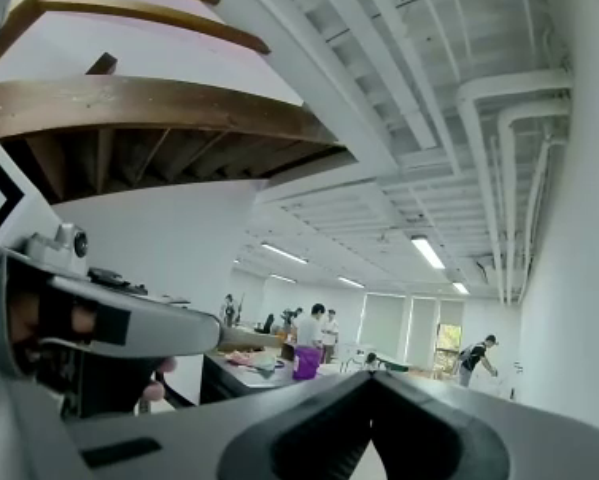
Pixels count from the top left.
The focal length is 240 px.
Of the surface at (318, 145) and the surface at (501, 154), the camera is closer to the surface at (501, 154).
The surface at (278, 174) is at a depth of 2.52 m.
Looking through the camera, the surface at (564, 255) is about 0.81 m away.
